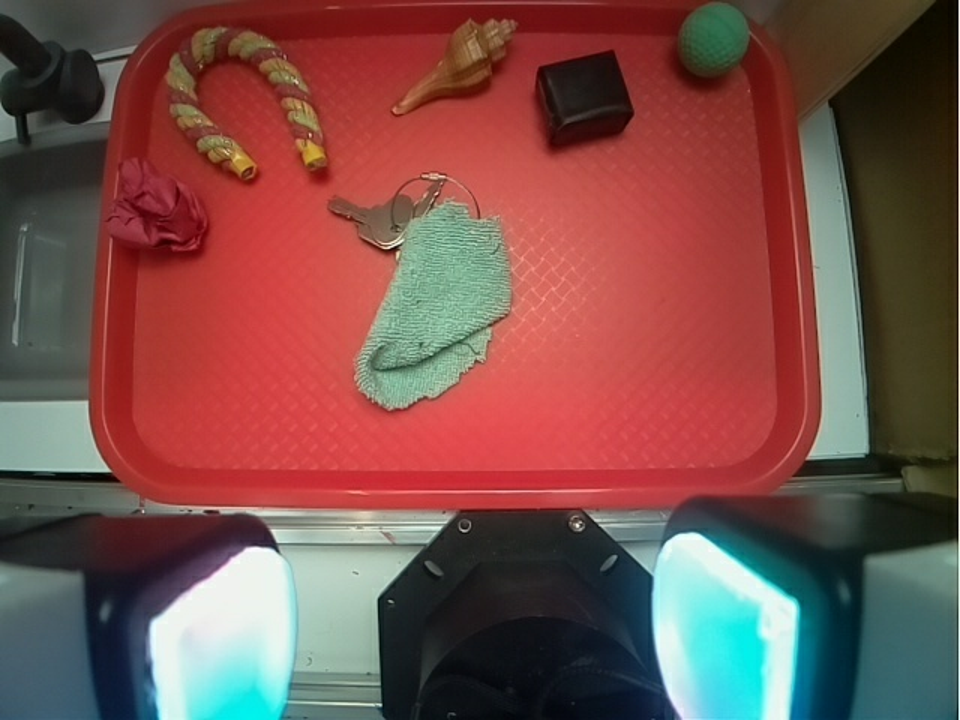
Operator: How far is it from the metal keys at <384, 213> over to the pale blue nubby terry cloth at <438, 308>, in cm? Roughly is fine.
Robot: 7 centimeters
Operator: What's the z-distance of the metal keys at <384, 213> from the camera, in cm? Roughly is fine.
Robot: 30 centimeters
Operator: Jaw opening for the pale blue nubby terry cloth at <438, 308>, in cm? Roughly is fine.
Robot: 7 centimeters
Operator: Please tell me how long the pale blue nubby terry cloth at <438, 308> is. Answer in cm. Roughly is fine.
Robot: 12 centimeters
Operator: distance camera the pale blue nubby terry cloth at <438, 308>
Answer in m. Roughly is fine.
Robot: 0.29 meters
